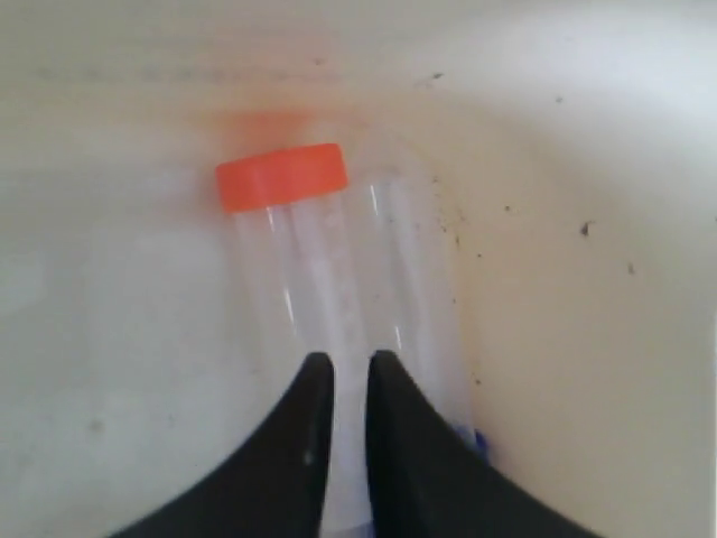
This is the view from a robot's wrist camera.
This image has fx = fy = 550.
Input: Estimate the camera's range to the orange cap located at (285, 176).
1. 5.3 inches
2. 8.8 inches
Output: 1
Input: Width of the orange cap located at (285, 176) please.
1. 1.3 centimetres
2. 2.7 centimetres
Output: 1
